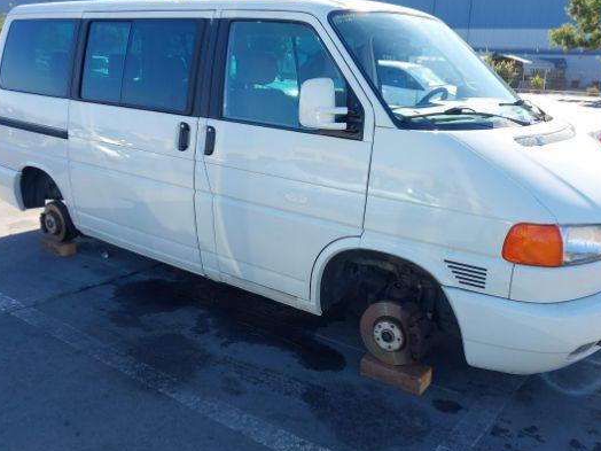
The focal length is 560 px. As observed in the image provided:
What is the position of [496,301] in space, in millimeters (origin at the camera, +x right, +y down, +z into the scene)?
(985, 381, 2764)

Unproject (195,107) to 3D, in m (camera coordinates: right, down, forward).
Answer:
(-0.70, -0.78, 3.71)

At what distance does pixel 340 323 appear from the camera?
4.22 metres

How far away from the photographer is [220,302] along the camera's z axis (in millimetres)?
4518

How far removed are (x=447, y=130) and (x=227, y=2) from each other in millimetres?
1738

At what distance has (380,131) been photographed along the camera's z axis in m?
2.95

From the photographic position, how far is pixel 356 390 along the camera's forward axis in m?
3.34

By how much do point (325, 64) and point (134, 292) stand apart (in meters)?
2.60

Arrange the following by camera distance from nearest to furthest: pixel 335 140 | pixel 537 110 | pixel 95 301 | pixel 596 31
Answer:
1. pixel 335 140
2. pixel 537 110
3. pixel 95 301
4. pixel 596 31

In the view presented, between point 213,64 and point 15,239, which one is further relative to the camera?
point 15,239

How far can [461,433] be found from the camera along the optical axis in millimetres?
2966

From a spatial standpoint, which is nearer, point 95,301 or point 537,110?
point 537,110

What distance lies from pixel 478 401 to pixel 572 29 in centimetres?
3649

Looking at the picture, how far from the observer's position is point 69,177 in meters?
4.81

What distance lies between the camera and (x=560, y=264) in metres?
2.64

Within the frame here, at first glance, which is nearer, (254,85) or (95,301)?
(254,85)

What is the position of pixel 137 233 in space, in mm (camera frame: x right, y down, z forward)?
(-1286, 63, 4423)

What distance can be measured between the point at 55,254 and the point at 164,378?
8.63 ft

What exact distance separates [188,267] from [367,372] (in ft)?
5.13

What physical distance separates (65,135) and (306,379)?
2879mm

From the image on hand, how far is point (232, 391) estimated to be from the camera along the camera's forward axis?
10.9ft

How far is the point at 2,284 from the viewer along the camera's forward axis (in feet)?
15.7

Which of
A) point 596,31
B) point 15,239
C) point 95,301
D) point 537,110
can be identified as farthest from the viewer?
point 596,31
